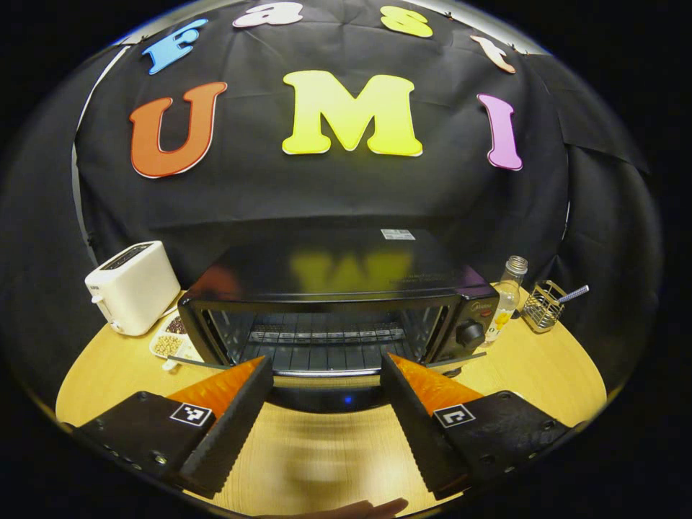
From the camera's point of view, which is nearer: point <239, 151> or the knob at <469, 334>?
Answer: the knob at <469, 334>
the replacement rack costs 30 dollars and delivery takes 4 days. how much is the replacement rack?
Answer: the replacement rack costs 30 dollars.
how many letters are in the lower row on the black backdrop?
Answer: three letters
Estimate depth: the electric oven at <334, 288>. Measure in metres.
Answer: 0.197 m
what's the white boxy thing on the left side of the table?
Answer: it looks like a white toaster.
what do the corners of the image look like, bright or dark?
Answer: dark, almost black
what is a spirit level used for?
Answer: it's used to check whether a surface is perfectly horizontal or vertical.
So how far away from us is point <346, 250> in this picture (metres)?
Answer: 0.279 m
